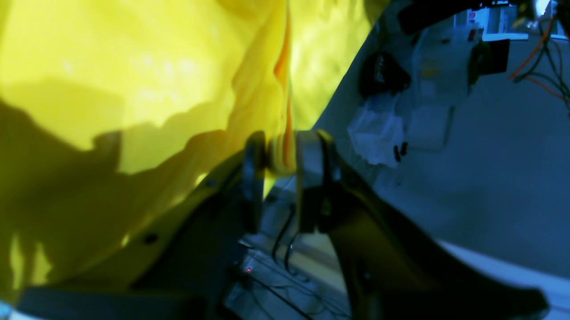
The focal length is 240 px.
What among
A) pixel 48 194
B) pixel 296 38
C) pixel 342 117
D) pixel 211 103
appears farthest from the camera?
pixel 342 117

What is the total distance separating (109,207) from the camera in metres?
0.122

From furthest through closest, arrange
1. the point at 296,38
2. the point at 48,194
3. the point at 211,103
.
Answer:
the point at 296,38
the point at 211,103
the point at 48,194

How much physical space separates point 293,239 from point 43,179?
6.27 inches

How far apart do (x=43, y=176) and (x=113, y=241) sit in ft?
0.144

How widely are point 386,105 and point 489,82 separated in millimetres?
838

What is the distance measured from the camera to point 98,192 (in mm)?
118

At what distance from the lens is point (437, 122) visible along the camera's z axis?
82.95 inches

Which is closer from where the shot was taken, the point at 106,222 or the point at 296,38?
the point at 106,222

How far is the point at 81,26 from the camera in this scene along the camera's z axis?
104 mm

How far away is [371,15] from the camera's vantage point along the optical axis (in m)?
0.279

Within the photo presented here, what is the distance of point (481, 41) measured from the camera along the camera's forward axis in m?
1.779

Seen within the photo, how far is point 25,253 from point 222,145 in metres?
0.105

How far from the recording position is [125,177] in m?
0.125

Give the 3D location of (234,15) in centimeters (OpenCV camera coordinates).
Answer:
(-3.5, -9.3, 15.2)

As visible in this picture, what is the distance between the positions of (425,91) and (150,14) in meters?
2.390

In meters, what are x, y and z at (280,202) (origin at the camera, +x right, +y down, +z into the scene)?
(-0.008, 0.038, 0.232)

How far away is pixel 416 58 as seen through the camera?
2.027 meters

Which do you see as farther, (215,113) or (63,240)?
(215,113)

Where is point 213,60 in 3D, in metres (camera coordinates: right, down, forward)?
(-0.047, -0.063, 0.149)

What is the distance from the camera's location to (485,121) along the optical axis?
1967mm

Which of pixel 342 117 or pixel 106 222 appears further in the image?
pixel 342 117

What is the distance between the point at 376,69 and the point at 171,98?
210.8 centimetres
